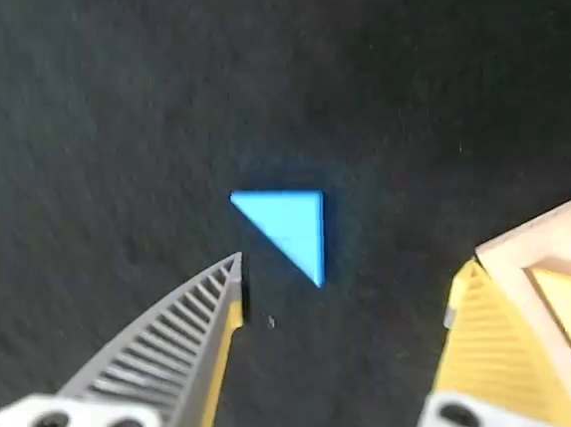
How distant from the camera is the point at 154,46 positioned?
0.173 m

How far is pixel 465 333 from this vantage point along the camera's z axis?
97 mm

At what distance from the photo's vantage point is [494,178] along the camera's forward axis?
0.151m

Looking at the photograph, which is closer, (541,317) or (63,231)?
(541,317)

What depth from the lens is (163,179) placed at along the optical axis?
0.181 meters

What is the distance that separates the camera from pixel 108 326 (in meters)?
0.199

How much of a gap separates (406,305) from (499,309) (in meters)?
0.062

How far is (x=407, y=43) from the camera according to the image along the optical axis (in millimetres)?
147

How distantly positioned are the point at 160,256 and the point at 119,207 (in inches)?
1.06

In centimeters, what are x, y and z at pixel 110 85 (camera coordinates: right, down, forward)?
(-7.1, -5.2, 18.0)

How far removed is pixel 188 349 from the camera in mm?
91

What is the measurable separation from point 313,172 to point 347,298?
0.158ft

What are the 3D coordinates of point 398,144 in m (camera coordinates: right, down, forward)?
(0.038, -0.023, 0.155)

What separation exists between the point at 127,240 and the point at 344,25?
0.120 m

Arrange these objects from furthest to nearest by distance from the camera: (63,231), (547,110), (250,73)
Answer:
1. (63,231)
2. (250,73)
3. (547,110)

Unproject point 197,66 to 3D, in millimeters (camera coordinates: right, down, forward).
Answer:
(-33, -56, 170)

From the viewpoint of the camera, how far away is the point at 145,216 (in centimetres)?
18.4

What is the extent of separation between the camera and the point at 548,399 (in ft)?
0.261

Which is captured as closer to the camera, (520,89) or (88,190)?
(520,89)

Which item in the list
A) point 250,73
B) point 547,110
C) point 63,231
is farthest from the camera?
point 63,231

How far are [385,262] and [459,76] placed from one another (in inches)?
2.64

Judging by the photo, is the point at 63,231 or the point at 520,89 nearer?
the point at 520,89

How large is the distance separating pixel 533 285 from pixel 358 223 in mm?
59
